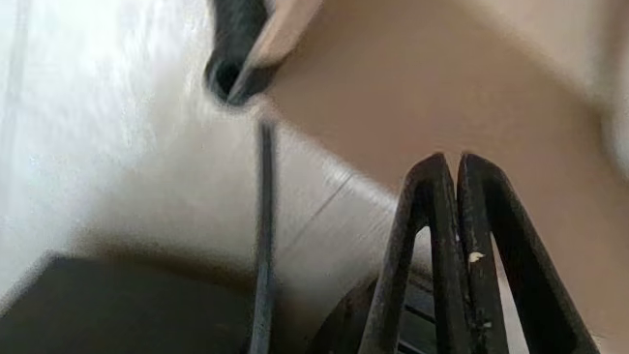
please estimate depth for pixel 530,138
19.6 cm.

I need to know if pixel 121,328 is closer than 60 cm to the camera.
Yes.

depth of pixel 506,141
18.7 cm.

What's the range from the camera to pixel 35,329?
40.4 cm.

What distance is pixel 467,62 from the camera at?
20.6 cm.

